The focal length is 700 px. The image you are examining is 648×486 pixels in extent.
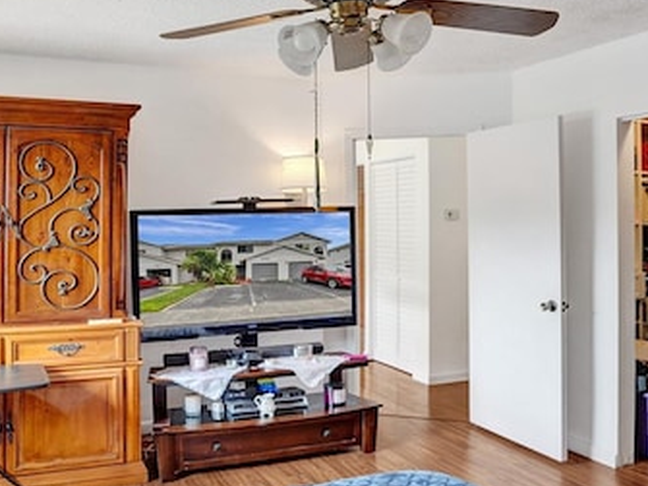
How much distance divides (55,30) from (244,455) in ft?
8.09

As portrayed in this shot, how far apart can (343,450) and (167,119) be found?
7.47 ft

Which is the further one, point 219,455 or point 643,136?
point 643,136

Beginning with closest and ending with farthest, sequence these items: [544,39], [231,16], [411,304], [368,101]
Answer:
[231,16], [544,39], [368,101], [411,304]

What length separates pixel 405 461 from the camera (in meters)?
4.04

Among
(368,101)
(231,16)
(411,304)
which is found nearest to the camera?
(231,16)

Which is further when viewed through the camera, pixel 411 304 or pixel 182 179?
pixel 411 304

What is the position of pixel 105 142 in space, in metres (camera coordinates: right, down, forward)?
(-1.15, -0.53, 3.62)

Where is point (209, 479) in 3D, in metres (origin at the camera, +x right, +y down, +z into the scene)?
(-0.61, 1.25, 3.70)

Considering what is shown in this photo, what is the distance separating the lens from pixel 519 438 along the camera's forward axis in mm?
4323

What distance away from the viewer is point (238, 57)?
4.08 metres

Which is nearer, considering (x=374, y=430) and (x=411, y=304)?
(x=374, y=430)

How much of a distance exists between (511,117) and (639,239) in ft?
3.71

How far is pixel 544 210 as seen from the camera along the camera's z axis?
4120mm

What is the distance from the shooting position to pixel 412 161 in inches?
240

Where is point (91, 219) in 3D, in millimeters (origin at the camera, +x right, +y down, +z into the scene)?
(-1218, -122, 3601)

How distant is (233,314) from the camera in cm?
416

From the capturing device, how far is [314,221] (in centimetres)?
435

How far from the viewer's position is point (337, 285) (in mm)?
4437

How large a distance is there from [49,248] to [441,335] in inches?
138

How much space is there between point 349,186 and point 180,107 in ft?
4.09

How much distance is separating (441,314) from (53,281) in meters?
3.43

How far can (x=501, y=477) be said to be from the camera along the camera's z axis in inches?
150
